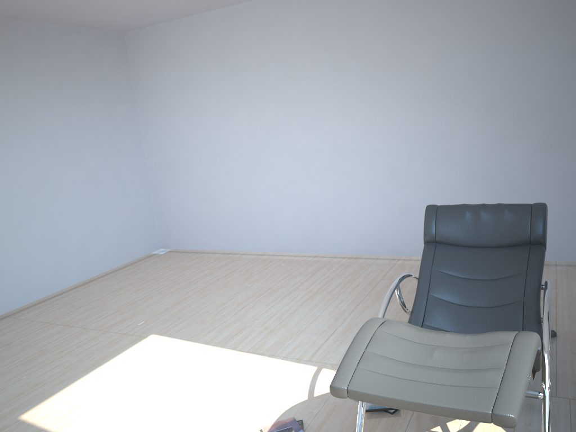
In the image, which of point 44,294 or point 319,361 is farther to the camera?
point 44,294

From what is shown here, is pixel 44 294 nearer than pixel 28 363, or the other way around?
pixel 28 363

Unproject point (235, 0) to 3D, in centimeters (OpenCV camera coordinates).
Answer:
(-57, -234, 542)

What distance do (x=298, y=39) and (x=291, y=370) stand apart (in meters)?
3.57

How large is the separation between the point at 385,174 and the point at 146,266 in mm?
3189

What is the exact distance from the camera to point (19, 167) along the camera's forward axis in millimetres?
5161

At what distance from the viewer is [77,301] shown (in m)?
5.24

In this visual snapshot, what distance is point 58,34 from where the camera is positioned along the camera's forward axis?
558 cm

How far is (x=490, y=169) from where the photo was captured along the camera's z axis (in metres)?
4.77

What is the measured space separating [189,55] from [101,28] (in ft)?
3.59

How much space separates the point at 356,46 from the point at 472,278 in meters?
3.00

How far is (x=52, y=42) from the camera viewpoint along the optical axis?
550cm

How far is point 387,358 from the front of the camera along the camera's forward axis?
1.95m

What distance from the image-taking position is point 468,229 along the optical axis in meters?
3.20

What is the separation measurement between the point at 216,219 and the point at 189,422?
376cm

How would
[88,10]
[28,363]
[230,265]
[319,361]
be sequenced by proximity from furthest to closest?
[230,265], [88,10], [28,363], [319,361]

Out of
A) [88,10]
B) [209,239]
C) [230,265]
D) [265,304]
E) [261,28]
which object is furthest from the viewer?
[209,239]

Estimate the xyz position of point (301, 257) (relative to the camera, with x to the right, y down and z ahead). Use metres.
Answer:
(0.16, 0.49, 5.92)

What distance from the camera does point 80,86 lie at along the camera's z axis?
5.83 m

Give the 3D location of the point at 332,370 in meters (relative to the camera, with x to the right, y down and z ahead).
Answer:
(0.29, 1.01, 3.25)

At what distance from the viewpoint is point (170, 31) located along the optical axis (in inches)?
240

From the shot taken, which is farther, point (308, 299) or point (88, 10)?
point (88, 10)

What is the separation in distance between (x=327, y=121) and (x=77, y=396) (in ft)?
11.7
